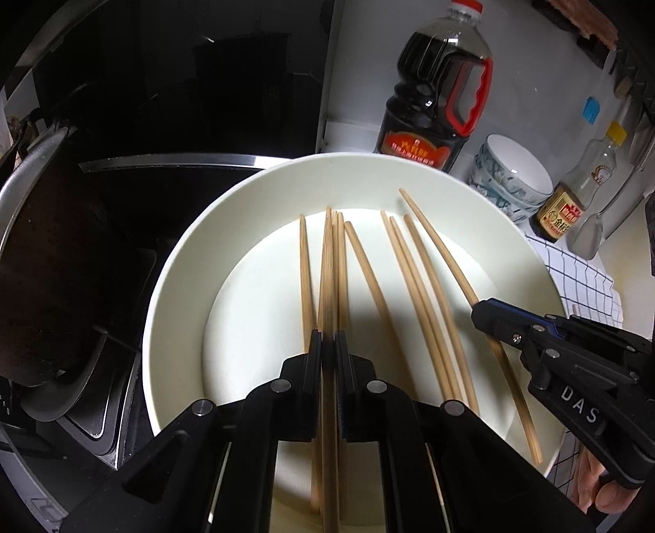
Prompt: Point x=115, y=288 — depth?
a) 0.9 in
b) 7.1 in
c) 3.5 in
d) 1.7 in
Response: b

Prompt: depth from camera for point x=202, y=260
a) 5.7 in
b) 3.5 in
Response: a

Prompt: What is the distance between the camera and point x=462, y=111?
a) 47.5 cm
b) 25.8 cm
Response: b

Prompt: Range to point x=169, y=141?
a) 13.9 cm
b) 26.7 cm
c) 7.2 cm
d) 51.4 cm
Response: b

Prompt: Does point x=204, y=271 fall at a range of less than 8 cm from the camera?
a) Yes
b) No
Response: b

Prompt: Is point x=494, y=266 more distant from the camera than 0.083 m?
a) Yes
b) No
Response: a

